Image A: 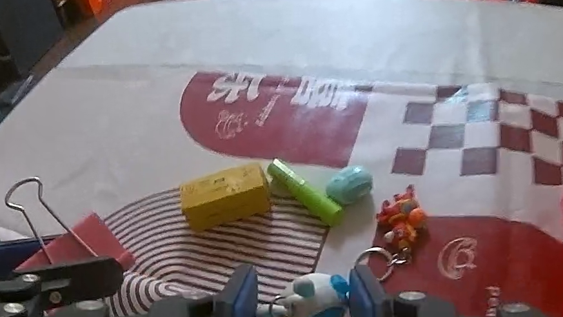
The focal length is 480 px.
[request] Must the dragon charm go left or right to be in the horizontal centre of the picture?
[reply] left
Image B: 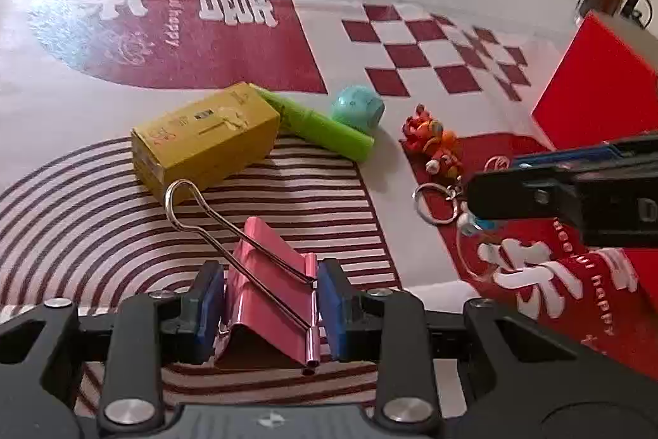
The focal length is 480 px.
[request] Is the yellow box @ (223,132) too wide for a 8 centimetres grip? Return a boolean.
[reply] false
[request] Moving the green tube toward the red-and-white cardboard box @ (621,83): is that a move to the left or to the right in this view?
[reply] right
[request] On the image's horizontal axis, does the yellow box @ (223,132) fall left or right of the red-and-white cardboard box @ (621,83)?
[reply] left
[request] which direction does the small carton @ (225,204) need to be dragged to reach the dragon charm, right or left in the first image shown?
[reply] right
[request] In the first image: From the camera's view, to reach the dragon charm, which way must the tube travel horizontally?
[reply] right
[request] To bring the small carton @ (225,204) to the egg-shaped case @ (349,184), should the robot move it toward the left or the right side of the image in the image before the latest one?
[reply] right
